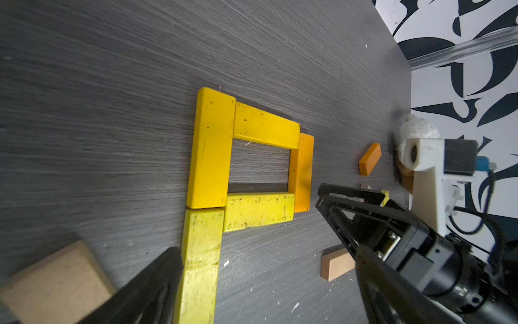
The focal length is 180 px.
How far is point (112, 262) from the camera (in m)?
0.117
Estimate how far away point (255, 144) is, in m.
0.194
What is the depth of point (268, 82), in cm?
20.6
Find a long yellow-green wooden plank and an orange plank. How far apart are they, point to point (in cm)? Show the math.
Long yellow-green wooden plank: at (265, 208), depth ≈ 18.4 cm
Orange plank: at (301, 155), depth ≈ 22.1 cm
Offset across the image ≈ 6.7 cm
Depth offset = 22.1 - 18.4 = 3.7 cm
Total distance = √(offset across the image² + depth offset²) = √(6.7² + 3.7²) = 7.7 cm
